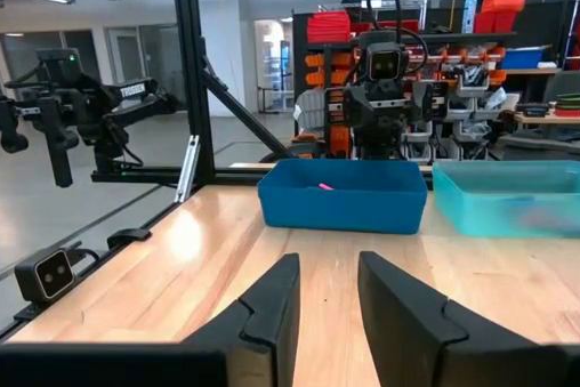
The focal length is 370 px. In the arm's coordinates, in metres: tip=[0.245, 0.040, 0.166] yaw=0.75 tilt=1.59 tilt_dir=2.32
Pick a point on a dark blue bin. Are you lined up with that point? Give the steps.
Dark blue bin: at (375, 201)
Spot straight below the gripper: below the image
Offset right in the image ≈ 0.106 m
Offset up in the image ≈ 0.406 m
Image right, in the arm's axes = (cos(yaw), sin(yaw)) = (cos(0.75), sin(0.75)) = (0.732, 0.682)
Image up, in the arm's axes = (-sin(yaw), cos(yaw)) = (-0.682, 0.732)
Move = offset right · image right + offset up · image up = 0.106 · (0.732, 0.682) + 0.406 · (-0.682, 0.732) = (-0.199, 0.369) m
Goal = tip + move = (0.245, 0.040) + (-0.199, 0.369) = (0.046, 0.409) m
Distance to move = √((-0.199)² + 0.369²) = 0.419 m
Lined up (within 0.02 m)? 0.419 ≥ 0.02, so no
